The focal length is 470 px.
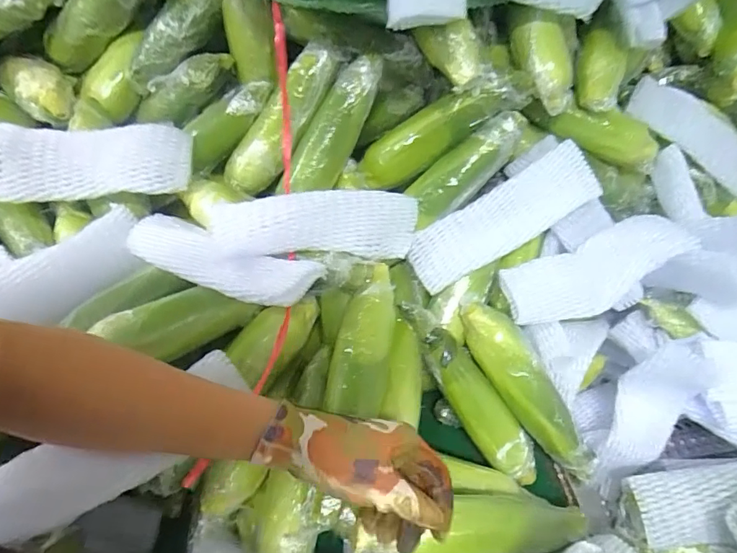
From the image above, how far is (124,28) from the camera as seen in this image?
0.534 m

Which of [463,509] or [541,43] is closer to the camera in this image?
[463,509]

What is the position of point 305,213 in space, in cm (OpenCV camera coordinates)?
(-6.0, -6.0, 45.1)

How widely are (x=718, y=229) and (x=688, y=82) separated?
15.28 inches

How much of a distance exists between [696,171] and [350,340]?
525 mm

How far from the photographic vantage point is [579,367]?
52.9cm

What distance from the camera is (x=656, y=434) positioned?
50.9 cm

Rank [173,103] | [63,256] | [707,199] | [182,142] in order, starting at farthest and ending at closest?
1. [707,199]
2. [173,103]
3. [182,142]
4. [63,256]

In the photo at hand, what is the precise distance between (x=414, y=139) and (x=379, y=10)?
140 millimetres

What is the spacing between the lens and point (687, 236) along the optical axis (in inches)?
18.99

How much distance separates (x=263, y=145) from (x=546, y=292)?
0.343 metres

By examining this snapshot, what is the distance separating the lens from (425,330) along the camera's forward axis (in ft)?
1.619

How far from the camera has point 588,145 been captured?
0.583 metres

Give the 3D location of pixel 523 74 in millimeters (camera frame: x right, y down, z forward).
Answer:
(165, -216, 500)

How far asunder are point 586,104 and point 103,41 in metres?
0.565

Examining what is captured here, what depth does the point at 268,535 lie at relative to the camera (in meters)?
0.389

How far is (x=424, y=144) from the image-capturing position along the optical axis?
0.532 meters

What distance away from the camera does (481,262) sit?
512 millimetres

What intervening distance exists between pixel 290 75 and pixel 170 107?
16.0 cm

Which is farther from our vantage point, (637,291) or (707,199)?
(707,199)

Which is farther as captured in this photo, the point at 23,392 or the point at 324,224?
the point at 324,224

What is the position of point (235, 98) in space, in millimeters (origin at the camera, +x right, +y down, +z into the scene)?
(-145, -195, 519)

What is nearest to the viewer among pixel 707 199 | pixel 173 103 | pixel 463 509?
pixel 463 509
